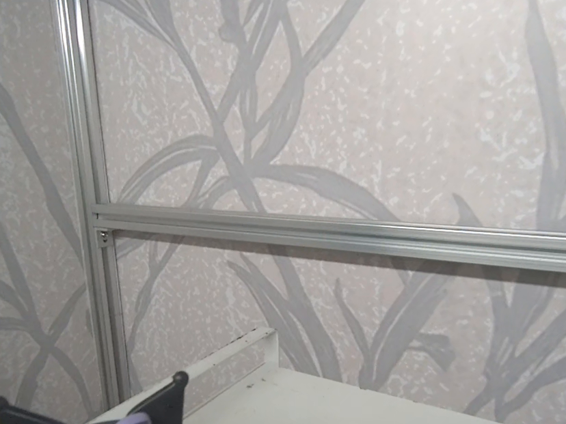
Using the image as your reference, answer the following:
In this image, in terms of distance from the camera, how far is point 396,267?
1.653 ft

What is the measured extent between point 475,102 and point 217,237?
0.320 metres

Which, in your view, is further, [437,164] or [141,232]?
[141,232]

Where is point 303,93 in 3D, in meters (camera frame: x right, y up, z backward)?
(0.024, 0.120, -0.543)

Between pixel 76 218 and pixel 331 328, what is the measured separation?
1.346 ft

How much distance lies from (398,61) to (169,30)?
303 millimetres

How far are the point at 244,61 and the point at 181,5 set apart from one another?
112 millimetres

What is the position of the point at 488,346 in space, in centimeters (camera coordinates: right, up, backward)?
(21.6, -13.4, -46.2)

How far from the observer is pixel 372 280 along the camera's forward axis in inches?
20.43

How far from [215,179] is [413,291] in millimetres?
285

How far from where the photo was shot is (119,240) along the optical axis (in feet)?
2.346

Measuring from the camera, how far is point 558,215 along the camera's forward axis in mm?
423

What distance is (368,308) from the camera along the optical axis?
20.65 inches

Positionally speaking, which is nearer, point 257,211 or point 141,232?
point 257,211

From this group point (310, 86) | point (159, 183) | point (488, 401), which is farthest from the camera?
point (159, 183)

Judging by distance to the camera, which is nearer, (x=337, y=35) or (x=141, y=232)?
(x=337, y=35)

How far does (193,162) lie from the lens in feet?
2.064

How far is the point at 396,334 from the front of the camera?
0.511 meters

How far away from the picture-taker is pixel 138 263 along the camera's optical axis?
2.302 feet

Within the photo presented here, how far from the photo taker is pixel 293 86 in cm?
54.7

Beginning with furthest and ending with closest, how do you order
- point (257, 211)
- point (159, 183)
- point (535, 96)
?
point (159, 183), point (257, 211), point (535, 96)

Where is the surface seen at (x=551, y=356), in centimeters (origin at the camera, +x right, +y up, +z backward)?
(26.7, -13.5, -43.2)

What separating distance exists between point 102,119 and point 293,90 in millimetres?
313
